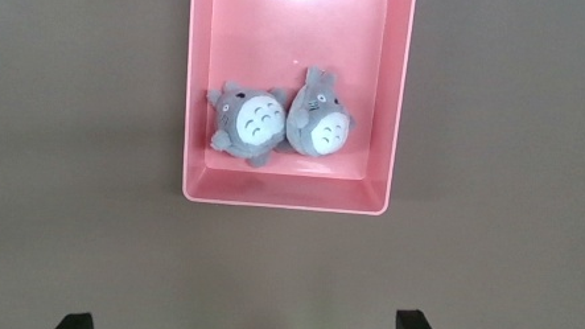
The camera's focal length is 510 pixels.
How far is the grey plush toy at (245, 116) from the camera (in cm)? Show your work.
Actual span ≈ 8.5 cm
Endpoints: (243, 158), (248, 89)
Span in the image = √((248 - 243)² + (158 - 89)²) = 69 px
Distance from the camera = focal length · actual span / span in the image = 510 · 8.5 / 69 = 62.8 cm
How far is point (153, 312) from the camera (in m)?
0.750
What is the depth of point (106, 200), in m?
0.710
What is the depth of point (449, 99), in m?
0.669
